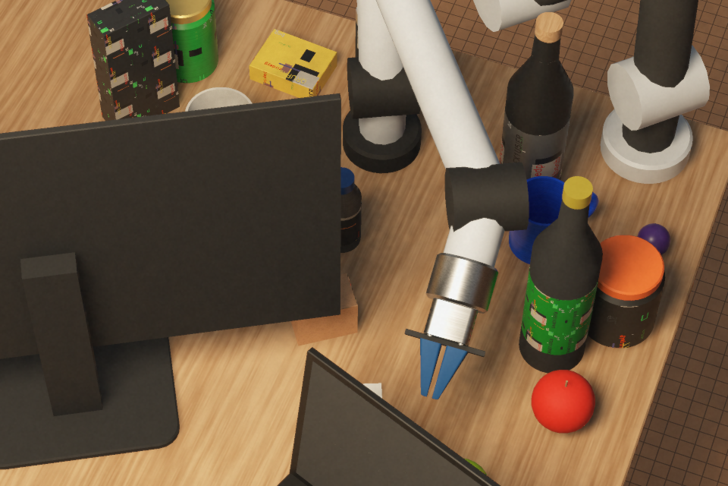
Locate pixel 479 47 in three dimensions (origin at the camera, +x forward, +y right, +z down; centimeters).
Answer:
(339.2, 20.1, -34.0)

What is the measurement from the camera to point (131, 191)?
1912 millimetres

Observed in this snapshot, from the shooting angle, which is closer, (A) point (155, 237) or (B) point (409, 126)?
(A) point (155, 237)

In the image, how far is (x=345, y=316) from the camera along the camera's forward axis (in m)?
2.220

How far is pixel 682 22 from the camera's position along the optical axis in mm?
2197

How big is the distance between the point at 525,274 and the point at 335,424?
392 mm

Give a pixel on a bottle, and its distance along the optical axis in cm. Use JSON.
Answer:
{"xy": [538, 105], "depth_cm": 220.1}

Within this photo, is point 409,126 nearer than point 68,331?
No

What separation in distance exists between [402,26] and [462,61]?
35.1 centimetres

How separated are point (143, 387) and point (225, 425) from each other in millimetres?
103

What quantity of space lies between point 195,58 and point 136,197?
539mm

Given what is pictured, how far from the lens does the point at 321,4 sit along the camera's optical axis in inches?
135.64

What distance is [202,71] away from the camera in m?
2.453

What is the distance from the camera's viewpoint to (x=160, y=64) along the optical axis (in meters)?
2.364

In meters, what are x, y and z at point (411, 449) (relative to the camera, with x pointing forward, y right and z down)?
(1.950, 0.047, 0.206)

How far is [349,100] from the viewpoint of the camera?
7.729 ft

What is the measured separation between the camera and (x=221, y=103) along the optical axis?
2359 mm

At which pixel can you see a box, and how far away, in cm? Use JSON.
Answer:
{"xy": [293, 64], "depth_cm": 245.4}

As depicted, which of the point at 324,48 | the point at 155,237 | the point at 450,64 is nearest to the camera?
the point at 155,237
